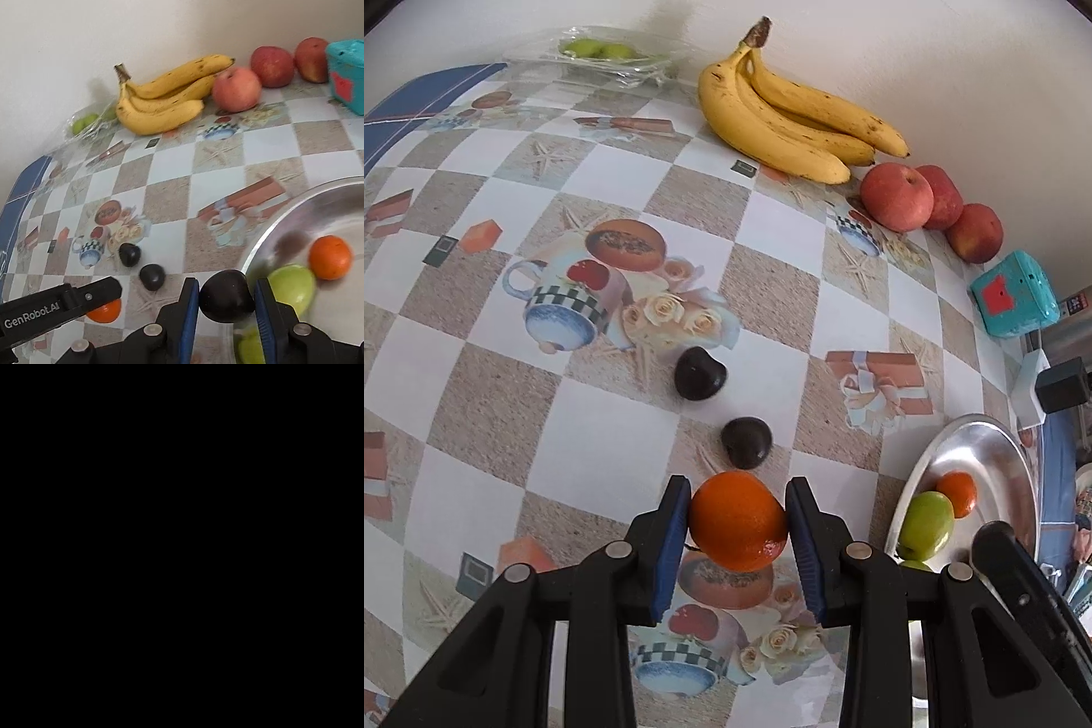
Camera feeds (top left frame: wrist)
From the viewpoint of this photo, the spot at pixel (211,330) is 17.6 cm away.
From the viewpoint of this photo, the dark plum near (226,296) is 10.4 cm away.
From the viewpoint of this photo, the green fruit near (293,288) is 13.9 cm away.
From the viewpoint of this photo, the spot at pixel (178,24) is 38.6 cm away.
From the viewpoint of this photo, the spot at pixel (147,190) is 32.0 cm away.
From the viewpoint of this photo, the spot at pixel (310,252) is 16.0 cm away.
